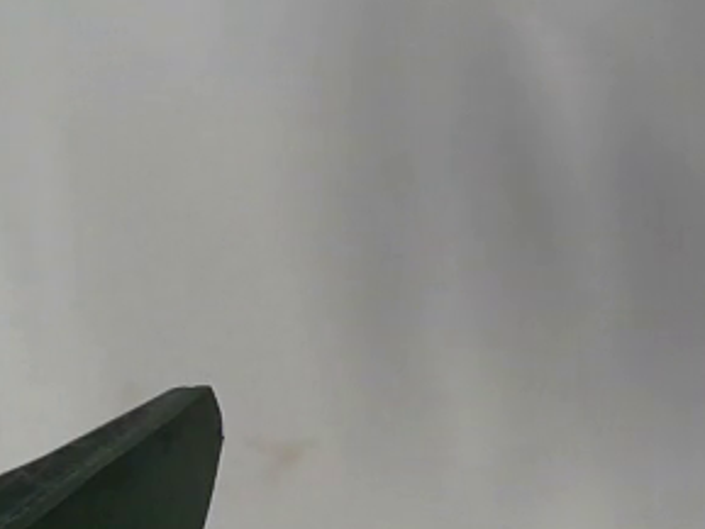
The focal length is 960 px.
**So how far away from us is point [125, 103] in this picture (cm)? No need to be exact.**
roughly 24 centimeters

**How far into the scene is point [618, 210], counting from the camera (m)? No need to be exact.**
roughly 0.21 meters

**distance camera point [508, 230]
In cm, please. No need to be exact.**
roughly 22 centimeters

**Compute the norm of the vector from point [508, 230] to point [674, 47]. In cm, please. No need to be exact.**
roughly 5 centimeters

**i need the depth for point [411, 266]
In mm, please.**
roughly 224 millimeters

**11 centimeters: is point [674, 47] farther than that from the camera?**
yep

